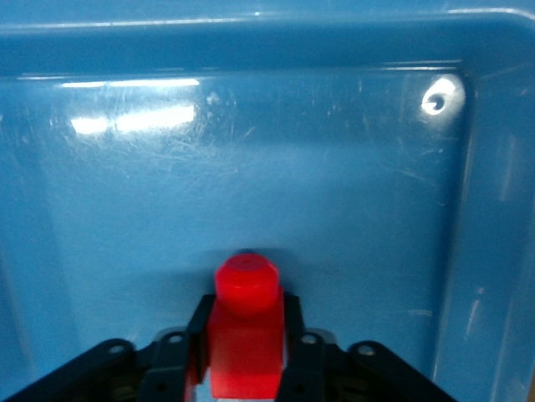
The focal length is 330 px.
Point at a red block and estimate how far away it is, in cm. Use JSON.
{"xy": [246, 322], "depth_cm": 12.9}
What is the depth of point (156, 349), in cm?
11.2
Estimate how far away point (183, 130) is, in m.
0.137
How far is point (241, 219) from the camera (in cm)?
14.8
